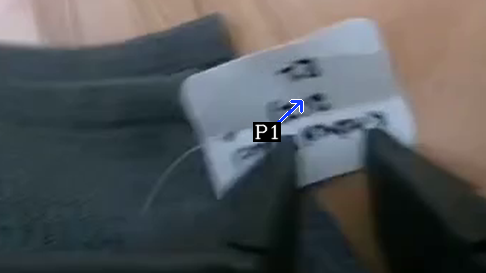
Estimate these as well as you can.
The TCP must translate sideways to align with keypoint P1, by 0.008 m to the left.
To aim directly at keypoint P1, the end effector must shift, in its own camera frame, up.
